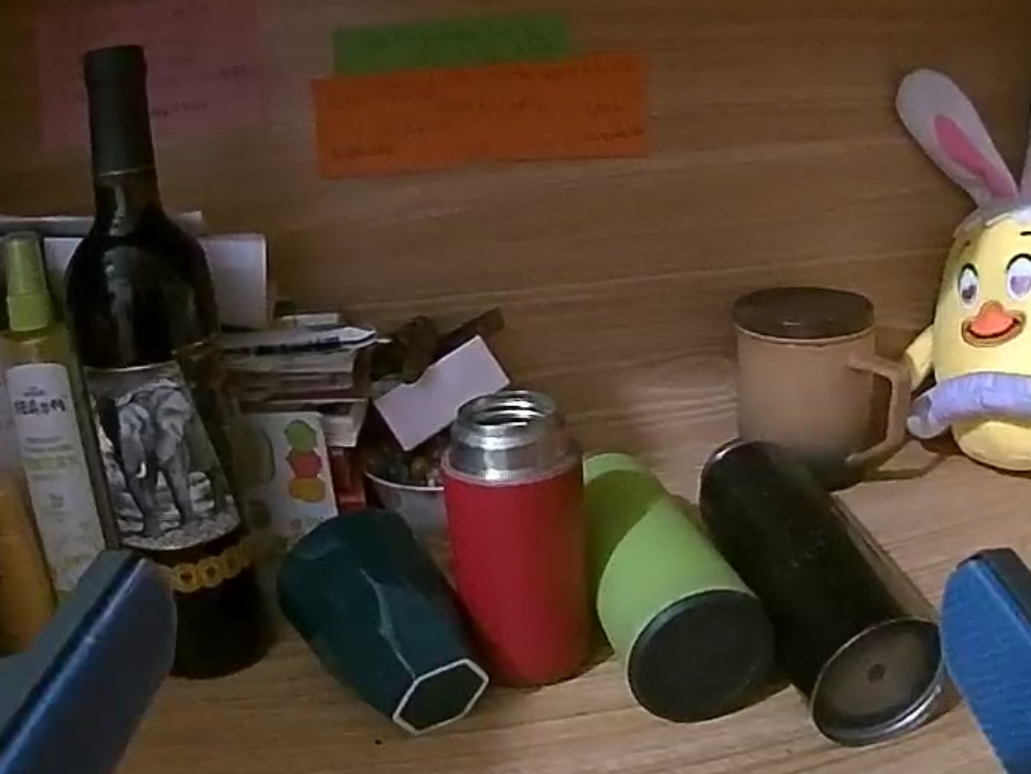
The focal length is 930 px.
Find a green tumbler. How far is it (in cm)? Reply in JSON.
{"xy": [689, 628], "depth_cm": 34.9}
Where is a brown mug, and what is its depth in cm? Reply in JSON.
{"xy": [804, 344], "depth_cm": 53.5}
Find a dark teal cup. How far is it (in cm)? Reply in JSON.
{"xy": [362, 588], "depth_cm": 37.4}
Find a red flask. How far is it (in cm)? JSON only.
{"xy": [513, 474], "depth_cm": 37.0}
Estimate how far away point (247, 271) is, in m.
0.434
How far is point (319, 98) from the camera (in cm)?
54.4
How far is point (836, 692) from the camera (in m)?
0.330
